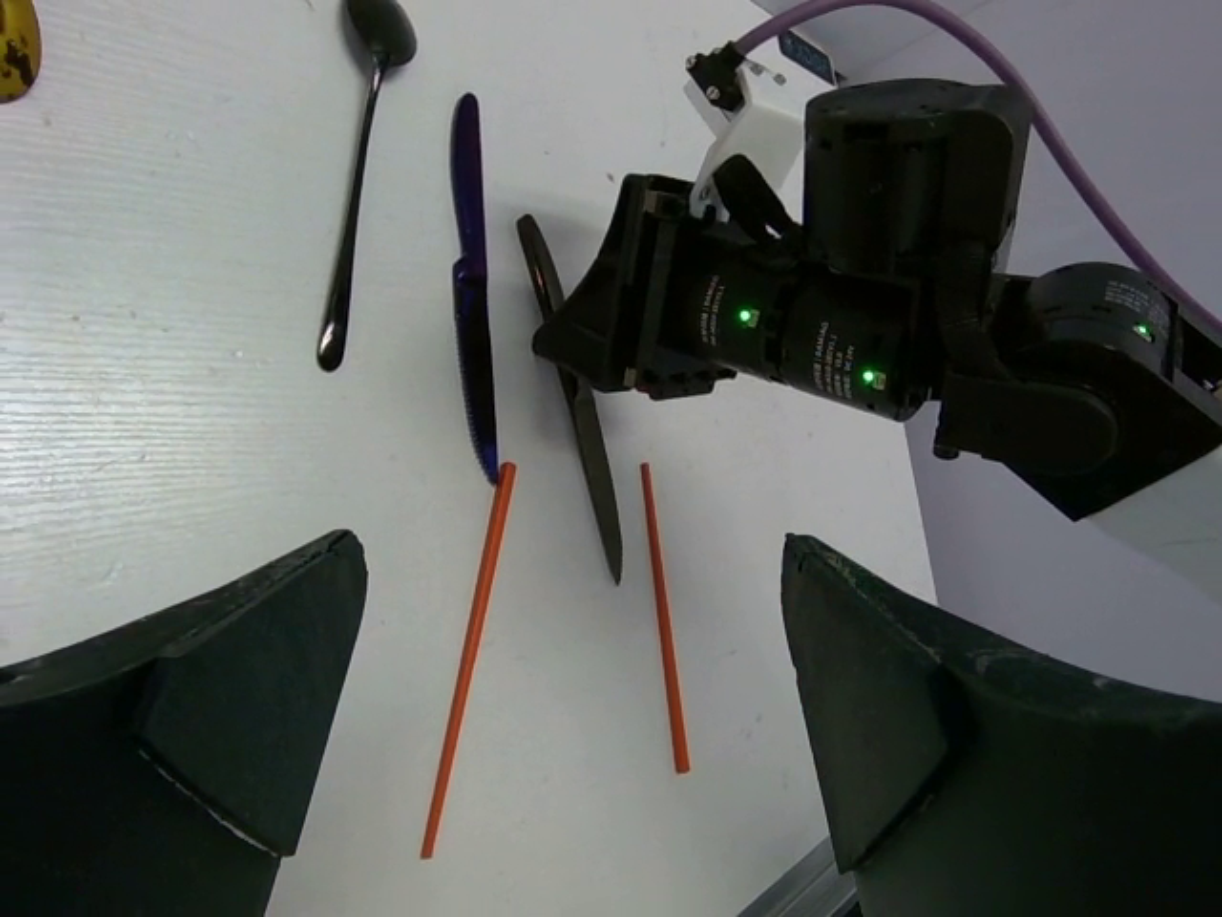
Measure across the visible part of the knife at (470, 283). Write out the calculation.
Actual span ~ 20.3 cm
Endpoints: (460, 98), (480, 464)
Apparent span = sqrt((480 - 460)**2 + (464 - 98)**2) = 367 px
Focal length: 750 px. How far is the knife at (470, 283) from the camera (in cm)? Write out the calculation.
Distance = focal length * actual span / apparent span = 750 * 20.3 / 367 = 41.5 cm
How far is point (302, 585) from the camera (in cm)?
12.0
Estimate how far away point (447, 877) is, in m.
0.335
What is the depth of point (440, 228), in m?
0.390
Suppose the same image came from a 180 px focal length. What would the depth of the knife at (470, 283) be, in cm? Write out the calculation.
Distance = focal length * actual span / apparent span = 180 * 20.3 / 367 = 10.0 cm
